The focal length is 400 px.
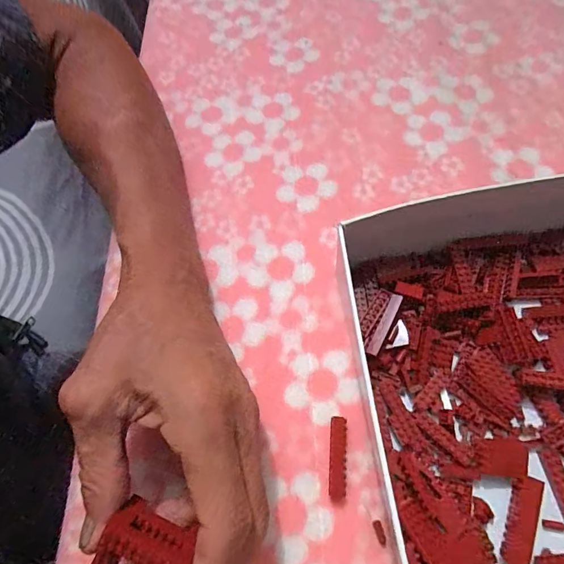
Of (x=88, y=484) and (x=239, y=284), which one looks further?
(x=239, y=284)

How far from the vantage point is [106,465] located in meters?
0.172

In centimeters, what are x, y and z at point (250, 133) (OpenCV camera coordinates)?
(-2.5, -12.0, 32.0)

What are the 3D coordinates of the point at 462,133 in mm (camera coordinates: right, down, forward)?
(144, -119, 317)

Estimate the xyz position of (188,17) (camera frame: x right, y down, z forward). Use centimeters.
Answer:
(-9.1, -25.7, 38.4)

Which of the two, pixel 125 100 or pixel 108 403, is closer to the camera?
pixel 108 403

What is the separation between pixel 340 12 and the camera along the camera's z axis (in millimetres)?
357

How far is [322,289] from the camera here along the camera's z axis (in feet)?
0.865

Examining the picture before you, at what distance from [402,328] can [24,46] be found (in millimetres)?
300

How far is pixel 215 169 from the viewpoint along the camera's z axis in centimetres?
30.7

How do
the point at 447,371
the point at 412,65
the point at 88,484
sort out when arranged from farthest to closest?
the point at 412,65 → the point at 447,371 → the point at 88,484

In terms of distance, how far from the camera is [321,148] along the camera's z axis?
0.311 meters

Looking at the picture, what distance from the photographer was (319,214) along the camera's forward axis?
28.8 cm

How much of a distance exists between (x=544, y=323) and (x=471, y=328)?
4.5 cm

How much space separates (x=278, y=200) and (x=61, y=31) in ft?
0.623

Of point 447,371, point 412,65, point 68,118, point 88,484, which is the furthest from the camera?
point 412,65

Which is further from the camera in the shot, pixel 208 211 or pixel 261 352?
pixel 208 211

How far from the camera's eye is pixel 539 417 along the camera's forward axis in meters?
0.215

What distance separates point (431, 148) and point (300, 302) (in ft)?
0.540

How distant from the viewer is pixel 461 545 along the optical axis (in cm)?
19.0

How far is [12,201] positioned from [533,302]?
2.267ft

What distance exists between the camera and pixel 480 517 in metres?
0.198

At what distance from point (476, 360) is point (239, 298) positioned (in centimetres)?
14.9
